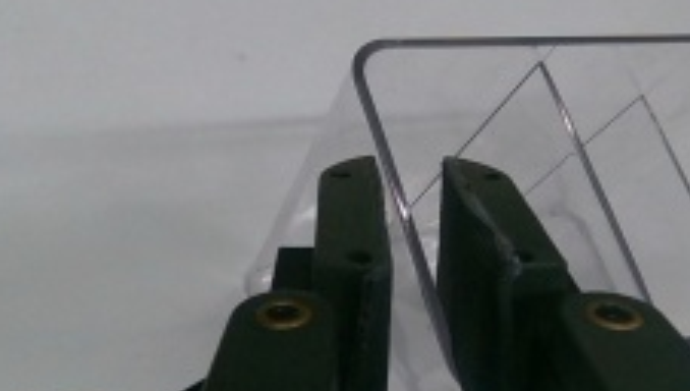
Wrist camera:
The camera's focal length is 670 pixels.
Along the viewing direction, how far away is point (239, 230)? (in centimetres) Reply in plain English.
Point (239, 230) is at a depth of 20.2 cm.

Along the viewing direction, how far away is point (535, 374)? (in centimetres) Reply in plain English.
Point (535, 374) is at a depth of 8.1 cm.

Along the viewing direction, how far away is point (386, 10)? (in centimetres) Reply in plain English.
Point (386, 10) is at a depth of 26.1 cm.

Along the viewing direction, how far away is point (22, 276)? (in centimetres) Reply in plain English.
Point (22, 276) is at a depth of 17.8 cm.

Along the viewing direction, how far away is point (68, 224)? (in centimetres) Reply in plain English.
Point (68, 224) is at a depth of 18.8 cm.

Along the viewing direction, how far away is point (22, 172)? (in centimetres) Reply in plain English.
Point (22, 172) is at a depth of 19.1 cm.

